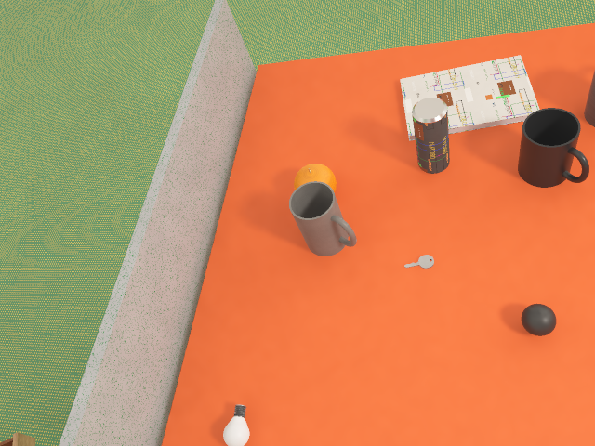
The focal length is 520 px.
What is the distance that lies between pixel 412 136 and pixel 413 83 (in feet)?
0.43

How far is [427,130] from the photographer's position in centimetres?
80.5

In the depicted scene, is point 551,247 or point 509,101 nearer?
point 551,247

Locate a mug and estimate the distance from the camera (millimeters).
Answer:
(550, 159), 769 millimeters

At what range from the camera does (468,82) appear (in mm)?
971

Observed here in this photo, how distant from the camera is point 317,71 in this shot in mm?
1121

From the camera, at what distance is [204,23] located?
99.09 inches

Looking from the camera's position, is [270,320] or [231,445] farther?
[270,320]

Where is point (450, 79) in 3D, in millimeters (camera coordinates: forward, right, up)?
(987, 289, 271)

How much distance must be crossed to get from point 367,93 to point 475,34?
1172mm

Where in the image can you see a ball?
(538,320)

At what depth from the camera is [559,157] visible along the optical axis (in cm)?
76.5

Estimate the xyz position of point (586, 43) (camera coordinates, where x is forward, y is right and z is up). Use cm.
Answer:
(96.5, 53.3, 33.2)

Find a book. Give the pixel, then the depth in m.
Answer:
(474, 94), 0.951 m

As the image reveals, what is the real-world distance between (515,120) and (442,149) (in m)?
0.17

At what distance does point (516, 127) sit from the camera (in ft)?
2.96

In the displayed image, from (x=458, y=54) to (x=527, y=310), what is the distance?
0.57 meters

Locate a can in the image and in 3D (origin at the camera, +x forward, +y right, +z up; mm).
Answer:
[431,135], at (812, 209, 137)

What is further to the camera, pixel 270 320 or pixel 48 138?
pixel 48 138

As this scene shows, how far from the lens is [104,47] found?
8.651 ft

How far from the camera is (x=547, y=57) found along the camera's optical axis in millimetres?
972
